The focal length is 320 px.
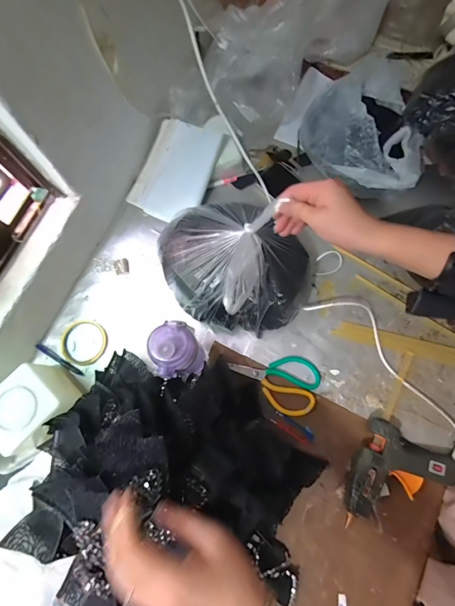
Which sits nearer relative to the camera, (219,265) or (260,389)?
(219,265)

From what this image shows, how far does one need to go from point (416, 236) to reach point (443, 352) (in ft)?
1.197

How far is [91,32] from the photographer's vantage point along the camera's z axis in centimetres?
47.7

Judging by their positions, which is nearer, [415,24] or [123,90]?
[123,90]

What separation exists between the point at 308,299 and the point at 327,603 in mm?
513

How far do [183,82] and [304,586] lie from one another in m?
0.932

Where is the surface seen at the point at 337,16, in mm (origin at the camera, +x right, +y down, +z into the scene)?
(221, -577, 646)

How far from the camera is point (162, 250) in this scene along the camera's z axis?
0.600 meters

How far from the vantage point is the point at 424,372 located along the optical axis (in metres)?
0.613

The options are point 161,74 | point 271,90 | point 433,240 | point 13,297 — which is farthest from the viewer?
point 271,90

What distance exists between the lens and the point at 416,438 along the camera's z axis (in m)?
0.583

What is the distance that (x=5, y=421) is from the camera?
50.3 cm

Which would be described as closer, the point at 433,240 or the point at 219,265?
the point at 433,240

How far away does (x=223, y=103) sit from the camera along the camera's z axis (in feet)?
2.293

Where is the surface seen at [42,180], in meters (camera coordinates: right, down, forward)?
(-0.323, -0.214, 0.560)

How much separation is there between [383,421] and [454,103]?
1.925 ft

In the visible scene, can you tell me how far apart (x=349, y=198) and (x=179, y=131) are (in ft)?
1.616

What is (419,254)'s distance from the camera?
1.186ft

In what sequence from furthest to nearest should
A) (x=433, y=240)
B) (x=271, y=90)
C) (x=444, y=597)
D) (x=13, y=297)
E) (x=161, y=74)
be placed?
1. (x=271, y=90)
2. (x=161, y=74)
3. (x=13, y=297)
4. (x=444, y=597)
5. (x=433, y=240)

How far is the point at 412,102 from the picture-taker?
0.627 meters

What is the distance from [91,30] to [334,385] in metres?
0.704

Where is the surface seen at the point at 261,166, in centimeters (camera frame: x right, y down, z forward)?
(7.9, -32.1, 75.6)

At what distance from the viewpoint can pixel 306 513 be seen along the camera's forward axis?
1.829ft
